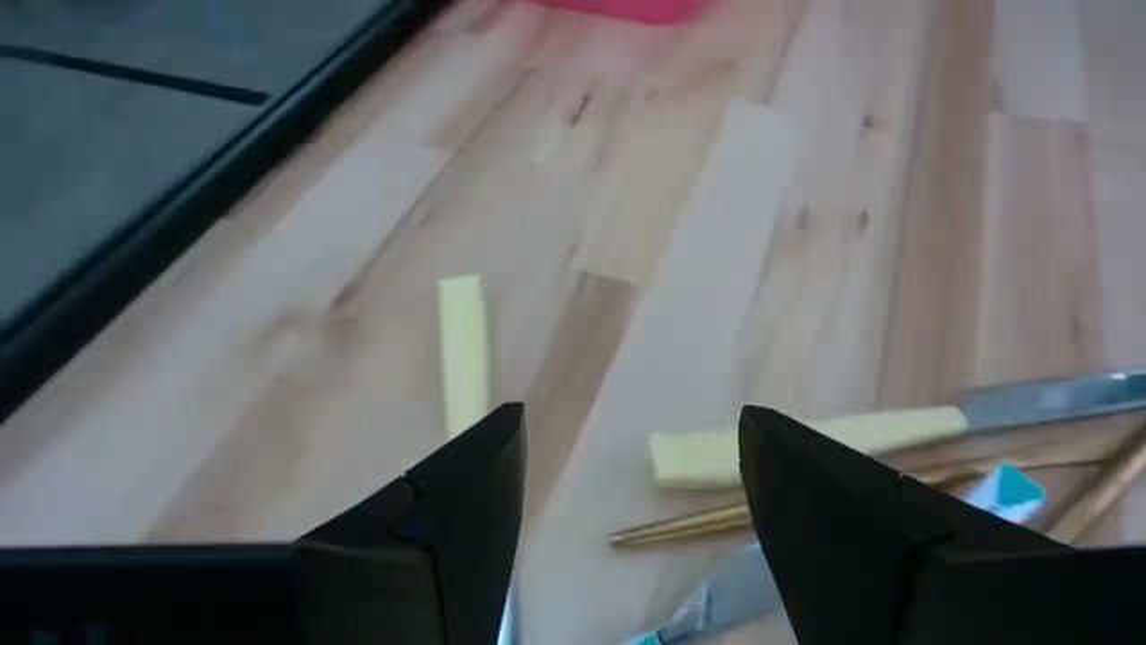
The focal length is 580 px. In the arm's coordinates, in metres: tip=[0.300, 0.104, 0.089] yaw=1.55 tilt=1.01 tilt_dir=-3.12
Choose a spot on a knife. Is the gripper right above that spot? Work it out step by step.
Knife: at (693, 455)
Going straight down, the gripper lands at: (633, 574)
Error right in the picture ≈ 0.023 m
Error up in the picture ≈ 0.038 m
Picture right, in the arm's axes = (cos(yaw), sin(yaw)) = (cos(1.55), sin(1.55)) = (0.021, 1.000)
Picture up, in the arm's axes = (-sin(yaw), cos(yaw)) = (-1.000, 0.021)
Move = error right · picture right + error up · picture up = 0.023 · (0.021, 1.000) + 0.038 · (-1.000, 0.021) = (-0.038, 0.024) m
New position = tip + move = (0.300, 0.104) + (-0.038, 0.024) = (0.262, 0.128) m
Length of the move = √((-0.038)² + 0.024²) = 0.045 m
Lined up (within 0.02 m)? 0.045 ≥ 0.02, so no
